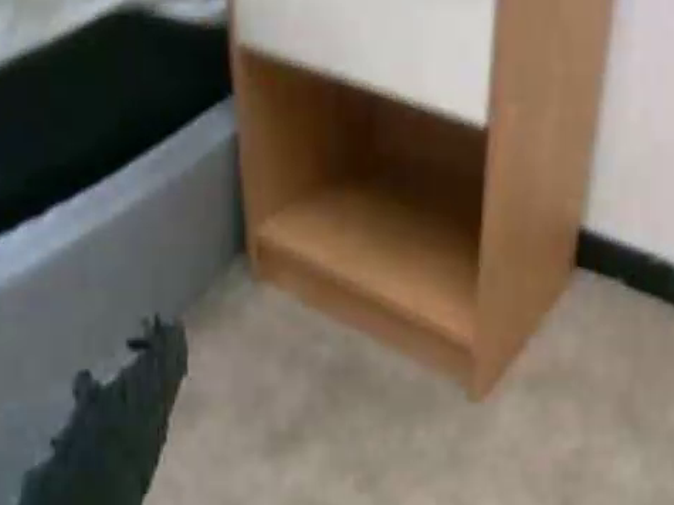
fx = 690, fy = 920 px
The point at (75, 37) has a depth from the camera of 82.3 cm.
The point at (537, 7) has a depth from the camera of 74.9 cm.
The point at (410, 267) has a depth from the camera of 96.0 cm.
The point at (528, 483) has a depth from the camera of 75.7 cm.
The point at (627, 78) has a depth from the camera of 94.3 cm.
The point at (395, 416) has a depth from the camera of 84.6 cm.
